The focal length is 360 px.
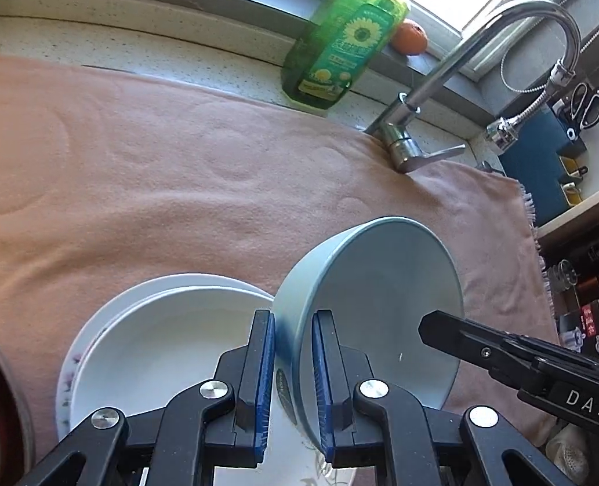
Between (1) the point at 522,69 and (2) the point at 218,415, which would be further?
(1) the point at 522,69

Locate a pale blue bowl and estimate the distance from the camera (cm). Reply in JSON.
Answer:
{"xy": [380, 284], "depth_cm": 16.8}

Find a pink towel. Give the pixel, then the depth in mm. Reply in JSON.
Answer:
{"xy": [80, 168], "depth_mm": 250}

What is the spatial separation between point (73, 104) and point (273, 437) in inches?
13.01

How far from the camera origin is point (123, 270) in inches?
9.48

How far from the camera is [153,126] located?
30.4 centimetres

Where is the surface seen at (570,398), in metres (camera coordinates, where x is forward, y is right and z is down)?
(0.090, 0.096, 0.056)

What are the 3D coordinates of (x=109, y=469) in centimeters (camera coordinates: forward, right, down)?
(5.4, -3.8, 4.6)

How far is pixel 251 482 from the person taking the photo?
19.3 cm

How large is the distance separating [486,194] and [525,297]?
0.622 ft

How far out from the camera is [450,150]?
42.6 centimetres

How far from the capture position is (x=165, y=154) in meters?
0.297

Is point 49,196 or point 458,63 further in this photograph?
point 458,63

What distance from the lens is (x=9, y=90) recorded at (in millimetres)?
235

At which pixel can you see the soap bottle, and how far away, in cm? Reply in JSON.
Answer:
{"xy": [346, 35], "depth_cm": 37.4}

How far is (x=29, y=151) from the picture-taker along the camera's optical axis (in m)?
0.230

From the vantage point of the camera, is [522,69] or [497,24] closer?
[497,24]

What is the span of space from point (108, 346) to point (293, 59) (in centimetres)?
42.4

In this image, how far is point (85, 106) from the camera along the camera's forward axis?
274 millimetres

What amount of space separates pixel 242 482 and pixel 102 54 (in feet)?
1.537
